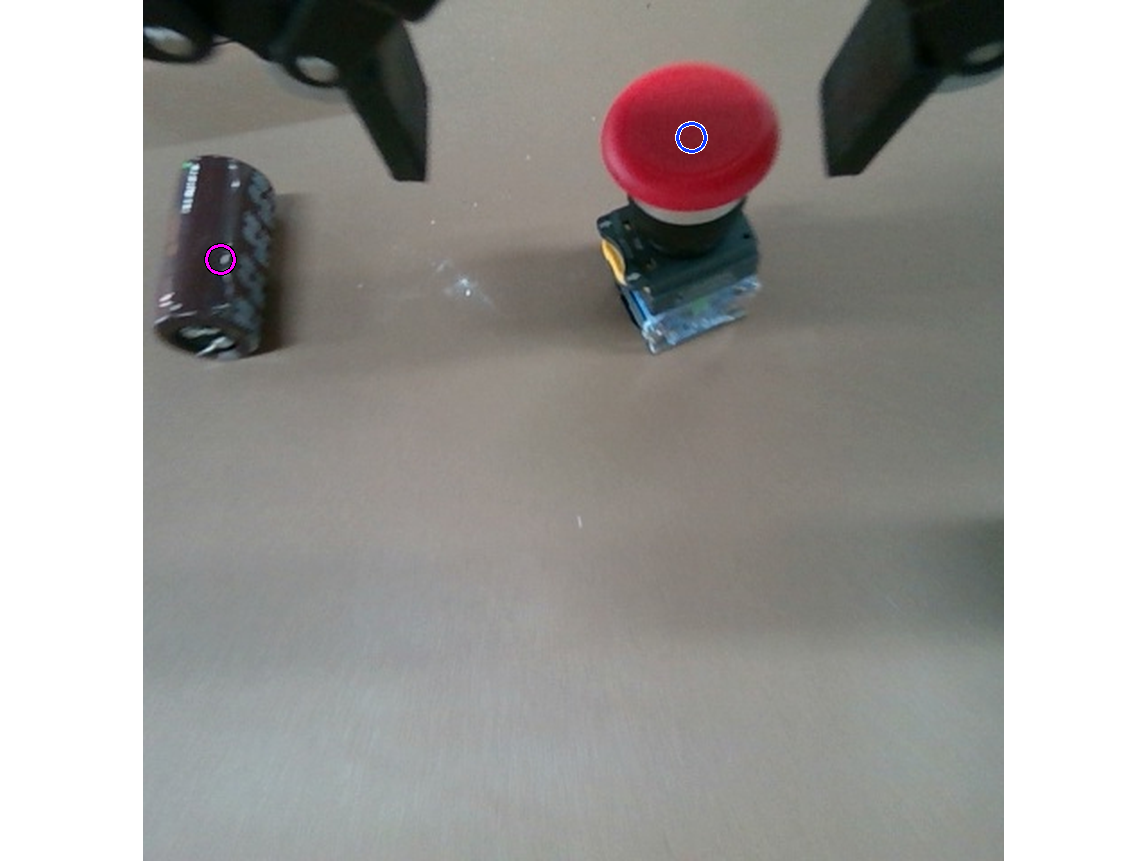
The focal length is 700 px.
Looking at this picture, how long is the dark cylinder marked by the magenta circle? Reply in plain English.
I'd put the dark cylinder marked by the magenta circle at 0.066 metres.
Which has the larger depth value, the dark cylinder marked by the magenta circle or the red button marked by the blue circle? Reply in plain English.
The dark cylinder is farther.
